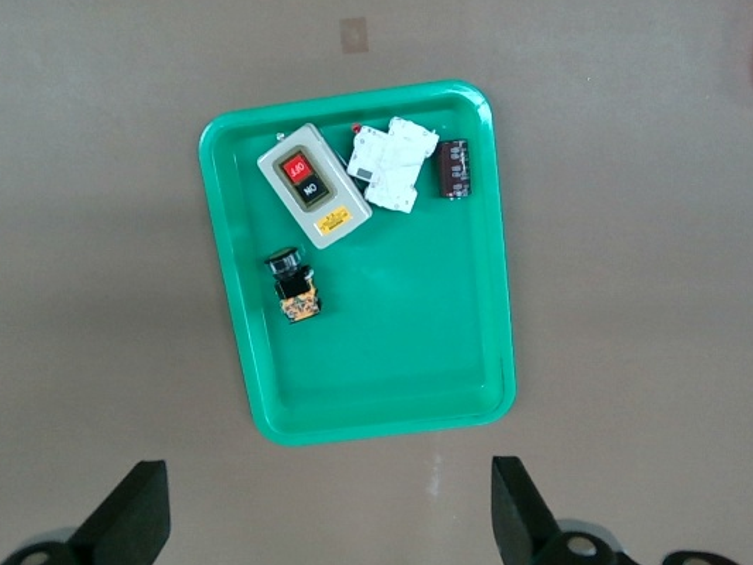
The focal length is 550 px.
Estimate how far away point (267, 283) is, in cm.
54.0
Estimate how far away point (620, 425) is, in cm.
57.1
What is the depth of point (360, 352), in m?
0.558
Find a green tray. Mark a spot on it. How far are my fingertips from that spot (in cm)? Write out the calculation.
Where the fingertips would meet: pixel (333, 468), depth ≈ 16.4 cm
Green tray: pixel (359, 262), depth ≈ 53.6 cm
Ahead = object depth − fingertip depth = 53.6 − 16.4 = 37.2 cm
Right of the fingertips ≈ 0.3 cm
Down from the fingertips ≈ -6.2 cm
Total distance = √(ahead² + right² + down²) = √(37.2² + 0.3² + (-6.2)²) = 37.7 cm
